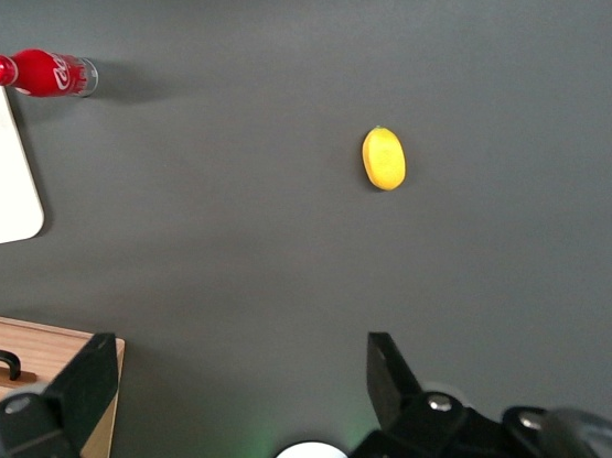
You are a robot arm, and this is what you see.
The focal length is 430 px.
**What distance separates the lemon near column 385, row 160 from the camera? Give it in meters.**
~0.55 meters.

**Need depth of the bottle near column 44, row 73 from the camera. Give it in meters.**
~0.42 meters.

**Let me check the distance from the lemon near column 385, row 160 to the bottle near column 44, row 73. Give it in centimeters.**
~41 centimeters.

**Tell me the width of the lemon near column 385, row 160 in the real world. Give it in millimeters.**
~53 millimeters.

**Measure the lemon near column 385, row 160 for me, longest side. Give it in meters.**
~0.08 meters.

